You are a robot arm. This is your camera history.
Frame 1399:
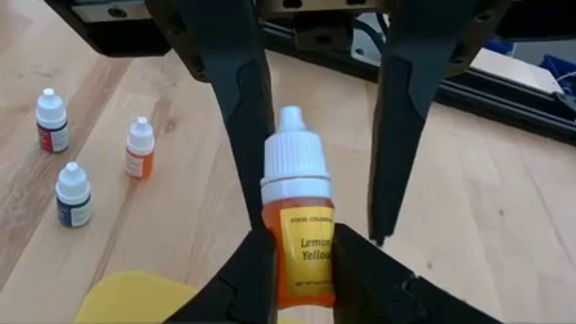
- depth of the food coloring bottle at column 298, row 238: 3.8 in.
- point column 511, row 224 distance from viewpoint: 15.1 in.
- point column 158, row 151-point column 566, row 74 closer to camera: Point column 158, row 151.
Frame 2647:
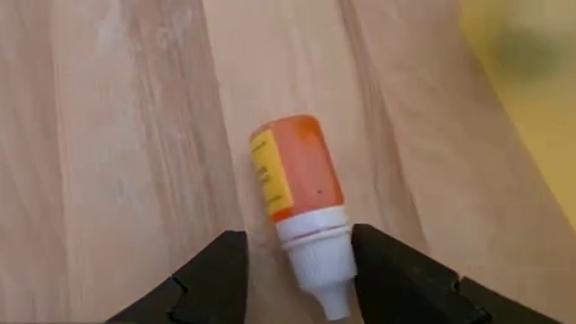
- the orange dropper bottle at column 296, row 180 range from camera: 3.7 in.
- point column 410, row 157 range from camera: 4.6 in.
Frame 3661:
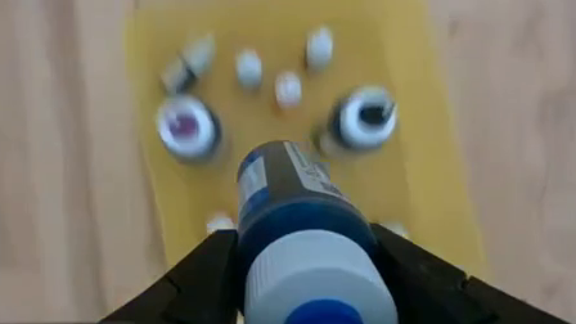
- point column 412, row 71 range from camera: 13.1 in.
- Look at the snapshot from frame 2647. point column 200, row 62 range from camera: 4.6 in.
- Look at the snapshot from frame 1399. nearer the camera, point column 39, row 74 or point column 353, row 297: Point column 353, row 297.
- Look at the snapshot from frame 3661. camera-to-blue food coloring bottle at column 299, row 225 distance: 3.5 in.
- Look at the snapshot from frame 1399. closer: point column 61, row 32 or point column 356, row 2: Point column 356, row 2.
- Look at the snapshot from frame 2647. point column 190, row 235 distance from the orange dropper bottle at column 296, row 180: 1.2 in.
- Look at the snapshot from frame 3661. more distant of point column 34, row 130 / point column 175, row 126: Point column 34, row 130.
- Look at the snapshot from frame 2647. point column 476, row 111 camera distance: 4.8 in.
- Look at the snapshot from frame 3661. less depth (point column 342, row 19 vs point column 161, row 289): Point column 161, row 289.
